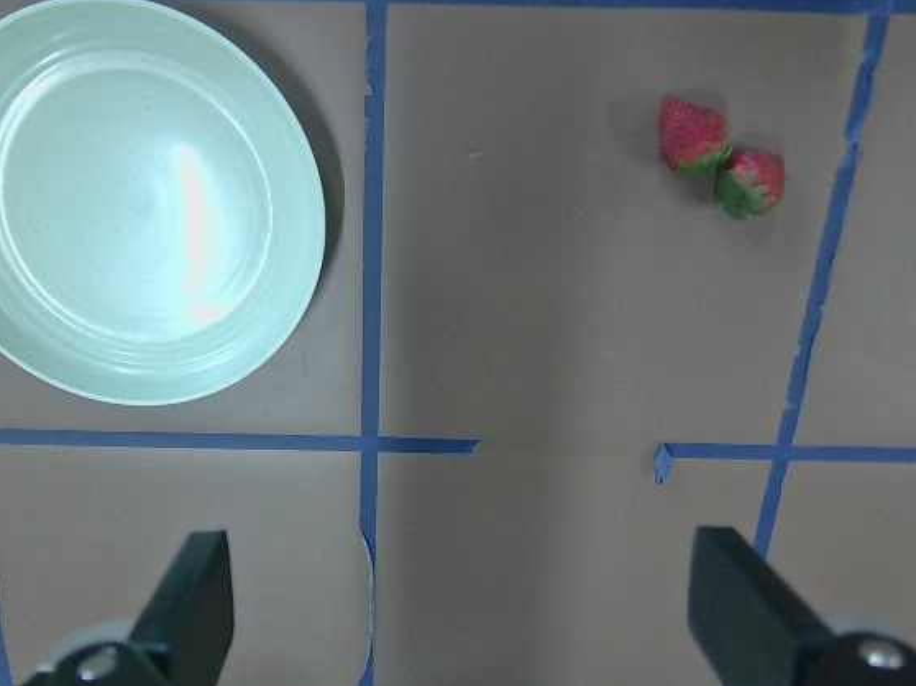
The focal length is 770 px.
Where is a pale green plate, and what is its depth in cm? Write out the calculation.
Position in the image: (119, 187)
Edges: (35, 371), (206, 29)
Span in pixels = √((206 − 35)² + (371 − 29)²) = 382 px
Physical span ≈ 19.5 cm
Depth = focal length × physical span / span in pixels = 770 × 19.5 / 382 = 39.3 cm
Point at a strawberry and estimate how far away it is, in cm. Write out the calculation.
Position in the image: (695, 146)
Edges: (694, 104), (694, 174)
Span in pixels = 174 − 104 = 70 px
Physical span ≈ 3.3 cm
Depth = focal length × physical span / span in pixels = 770 × 3.3 / 70 = 36.3 cm
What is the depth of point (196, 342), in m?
0.411
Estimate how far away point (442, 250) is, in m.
0.403
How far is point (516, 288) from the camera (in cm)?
41.0
